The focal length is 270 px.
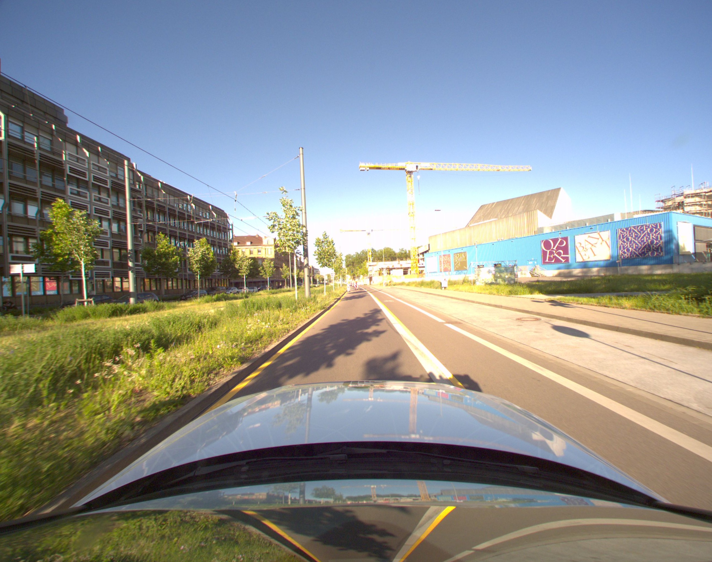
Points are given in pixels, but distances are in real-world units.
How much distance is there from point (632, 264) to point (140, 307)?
5564 centimetres

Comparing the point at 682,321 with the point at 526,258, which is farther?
the point at 526,258

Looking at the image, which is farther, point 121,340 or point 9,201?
point 9,201

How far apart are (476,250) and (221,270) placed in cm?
5577

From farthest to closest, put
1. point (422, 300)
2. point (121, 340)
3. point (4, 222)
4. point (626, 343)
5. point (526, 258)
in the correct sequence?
point (526, 258)
point (4, 222)
point (422, 300)
point (626, 343)
point (121, 340)

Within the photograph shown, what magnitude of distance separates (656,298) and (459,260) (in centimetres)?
5950

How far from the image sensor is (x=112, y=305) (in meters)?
14.3

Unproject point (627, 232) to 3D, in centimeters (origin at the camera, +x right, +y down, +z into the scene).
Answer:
(3781, -655, 3778)

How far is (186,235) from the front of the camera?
53150 millimetres

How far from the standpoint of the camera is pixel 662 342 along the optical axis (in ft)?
18.8

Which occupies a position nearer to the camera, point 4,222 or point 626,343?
point 626,343

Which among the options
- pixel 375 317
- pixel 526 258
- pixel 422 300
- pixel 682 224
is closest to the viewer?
pixel 375 317

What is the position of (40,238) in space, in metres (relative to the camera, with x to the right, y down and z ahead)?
(-34.19, -4.34, 28.43)

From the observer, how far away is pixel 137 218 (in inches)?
1557

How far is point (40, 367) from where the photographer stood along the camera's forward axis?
11.3ft

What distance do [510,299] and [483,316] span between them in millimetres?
4925

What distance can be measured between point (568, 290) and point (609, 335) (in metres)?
11.1

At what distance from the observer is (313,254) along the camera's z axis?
25.0 meters

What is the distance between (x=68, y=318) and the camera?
492 inches

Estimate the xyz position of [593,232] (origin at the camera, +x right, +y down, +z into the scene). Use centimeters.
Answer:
(3607, -718, 4138)

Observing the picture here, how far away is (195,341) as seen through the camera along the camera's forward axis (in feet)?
22.7

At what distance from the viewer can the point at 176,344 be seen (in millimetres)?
6652

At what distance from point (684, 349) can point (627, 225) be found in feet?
152
